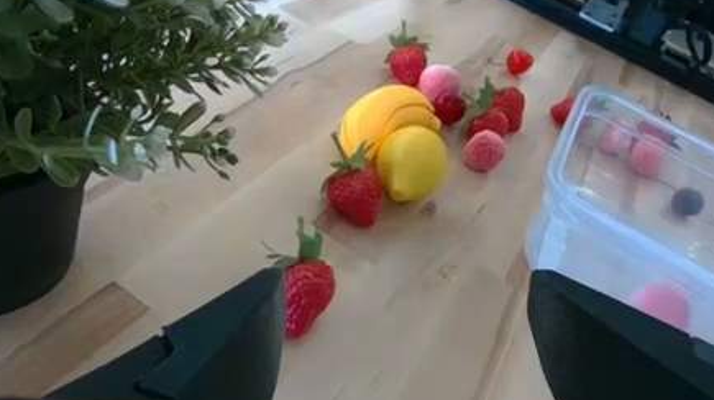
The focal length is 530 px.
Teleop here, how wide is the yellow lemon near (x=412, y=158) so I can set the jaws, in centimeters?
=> 4.0 cm
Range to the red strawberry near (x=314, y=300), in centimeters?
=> 22.9 cm
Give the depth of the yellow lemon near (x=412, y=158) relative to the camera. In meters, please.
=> 0.308 m
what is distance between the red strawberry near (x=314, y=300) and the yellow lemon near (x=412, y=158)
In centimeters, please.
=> 11.6 cm
